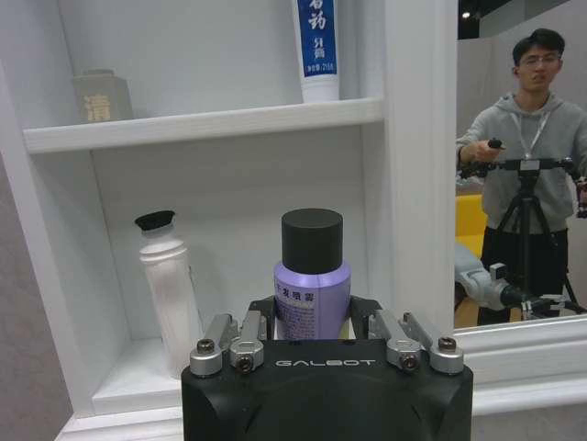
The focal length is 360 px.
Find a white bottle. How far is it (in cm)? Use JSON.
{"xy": [163, 256], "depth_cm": 28.7}
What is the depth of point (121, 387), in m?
0.310
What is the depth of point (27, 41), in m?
0.265
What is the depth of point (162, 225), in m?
0.291
